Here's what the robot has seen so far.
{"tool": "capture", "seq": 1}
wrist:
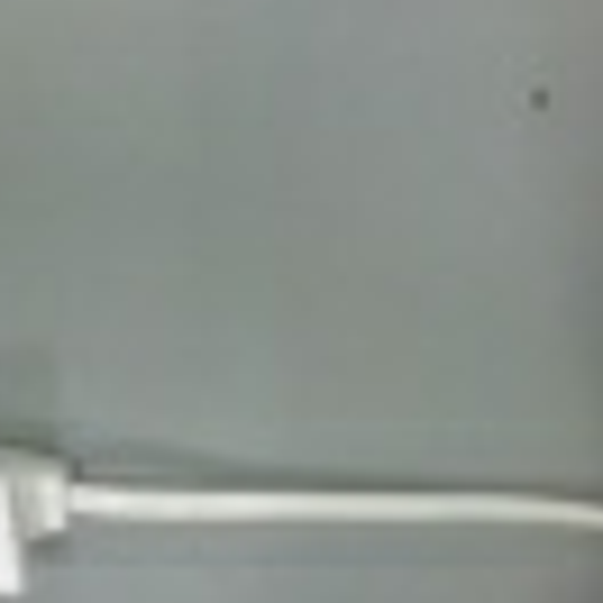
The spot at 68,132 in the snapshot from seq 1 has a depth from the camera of 0.31 meters.
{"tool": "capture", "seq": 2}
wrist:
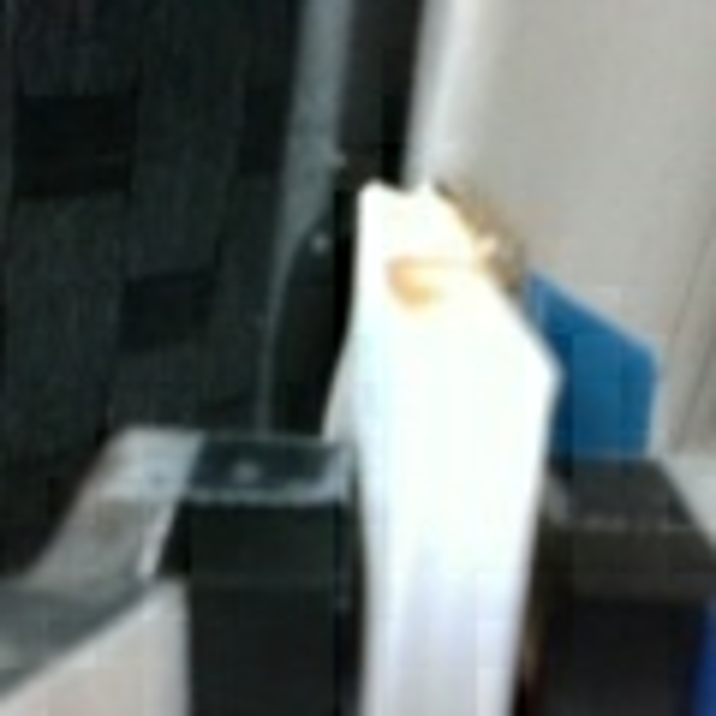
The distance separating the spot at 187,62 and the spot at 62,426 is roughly 0.12 meters.
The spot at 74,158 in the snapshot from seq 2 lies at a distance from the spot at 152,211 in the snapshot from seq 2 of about 0.03 meters.
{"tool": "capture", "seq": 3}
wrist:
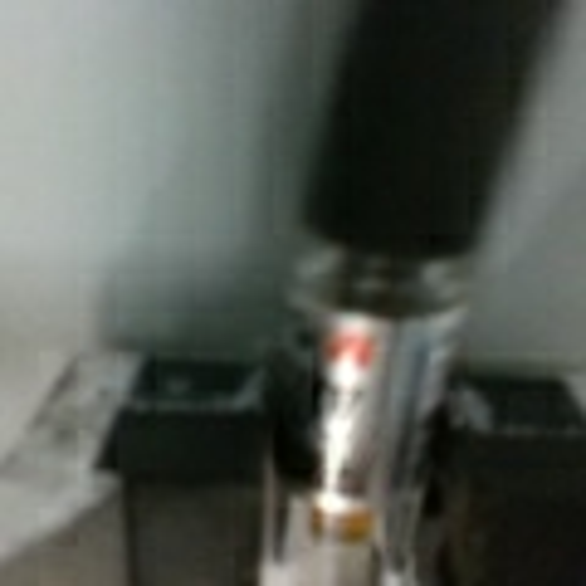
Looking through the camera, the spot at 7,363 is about 0.06 meters away.
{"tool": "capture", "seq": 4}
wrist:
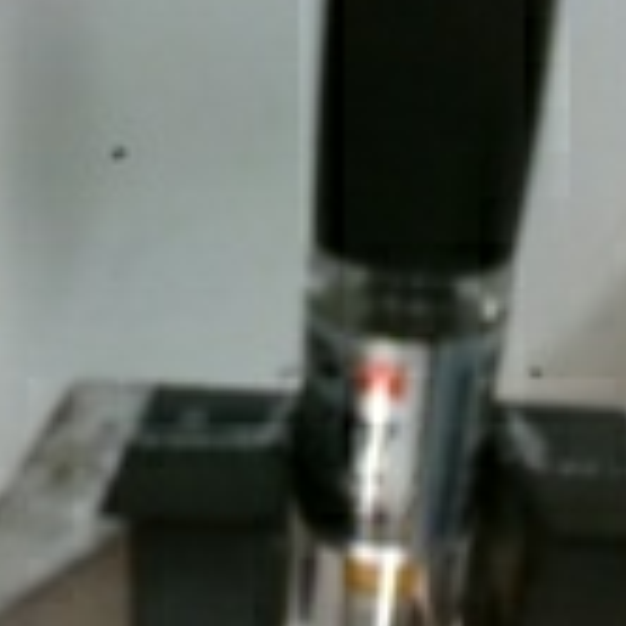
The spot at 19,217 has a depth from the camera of 0.21 meters.
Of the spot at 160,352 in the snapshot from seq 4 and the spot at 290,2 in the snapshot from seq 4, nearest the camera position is the spot at 290,2 in the snapshot from seq 4.
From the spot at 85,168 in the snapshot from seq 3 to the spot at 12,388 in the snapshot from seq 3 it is 0.02 meters.
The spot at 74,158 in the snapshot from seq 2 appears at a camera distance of 0.25 meters.
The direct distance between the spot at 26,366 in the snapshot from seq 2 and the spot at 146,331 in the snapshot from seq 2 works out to 0.04 meters.
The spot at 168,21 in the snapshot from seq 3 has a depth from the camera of 0.05 meters.
